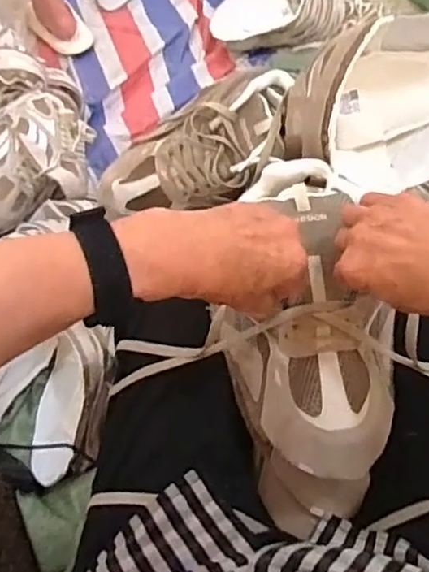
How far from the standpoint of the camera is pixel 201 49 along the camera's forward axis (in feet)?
4.70

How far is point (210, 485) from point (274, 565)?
86mm

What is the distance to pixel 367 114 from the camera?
581 mm

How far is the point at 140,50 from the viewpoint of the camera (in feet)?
4.78

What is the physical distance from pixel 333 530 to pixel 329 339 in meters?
0.14

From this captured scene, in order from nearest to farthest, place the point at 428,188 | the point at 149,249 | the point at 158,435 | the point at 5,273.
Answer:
1. the point at 5,273
2. the point at 149,249
3. the point at 158,435
4. the point at 428,188

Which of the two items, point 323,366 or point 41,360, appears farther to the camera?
point 41,360

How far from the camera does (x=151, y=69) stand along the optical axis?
140.3cm

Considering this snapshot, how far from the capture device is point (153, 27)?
150.4 cm

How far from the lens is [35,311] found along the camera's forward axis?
0.31 metres

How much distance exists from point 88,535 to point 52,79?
1.04m

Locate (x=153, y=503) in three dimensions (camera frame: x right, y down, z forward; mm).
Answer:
(-46, 163, 476)

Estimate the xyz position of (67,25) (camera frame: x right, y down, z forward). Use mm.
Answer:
(-381, -672, 1477)

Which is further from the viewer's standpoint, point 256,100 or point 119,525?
point 256,100

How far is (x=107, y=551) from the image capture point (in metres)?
0.47

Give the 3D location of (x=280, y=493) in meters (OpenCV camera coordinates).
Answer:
(0.053, 0.163, 0.495)

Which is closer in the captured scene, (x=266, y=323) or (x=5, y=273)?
(x=5, y=273)

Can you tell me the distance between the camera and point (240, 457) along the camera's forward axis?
0.51 meters

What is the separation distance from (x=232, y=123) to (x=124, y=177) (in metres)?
0.14

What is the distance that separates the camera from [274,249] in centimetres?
38.5

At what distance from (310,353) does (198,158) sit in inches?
9.93

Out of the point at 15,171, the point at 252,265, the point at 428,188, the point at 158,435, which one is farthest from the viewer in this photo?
the point at 15,171

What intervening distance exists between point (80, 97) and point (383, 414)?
1116mm
